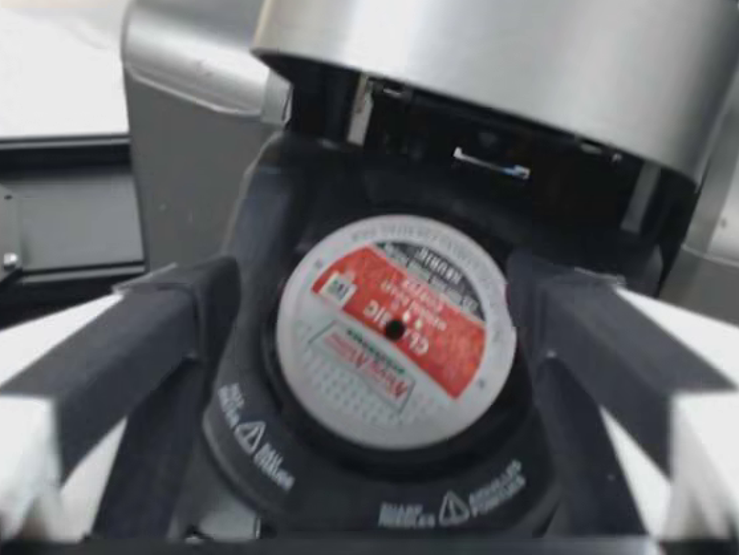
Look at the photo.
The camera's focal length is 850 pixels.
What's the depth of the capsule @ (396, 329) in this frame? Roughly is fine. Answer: It's 0.18 m away.
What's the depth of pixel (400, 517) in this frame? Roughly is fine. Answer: It's 0.18 m away.
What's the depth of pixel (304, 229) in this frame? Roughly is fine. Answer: It's 0.20 m away.
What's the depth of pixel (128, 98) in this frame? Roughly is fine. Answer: It's 0.26 m away.
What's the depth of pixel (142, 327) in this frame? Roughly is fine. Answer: It's 0.09 m away.
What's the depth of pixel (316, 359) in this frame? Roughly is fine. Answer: It's 0.18 m away.
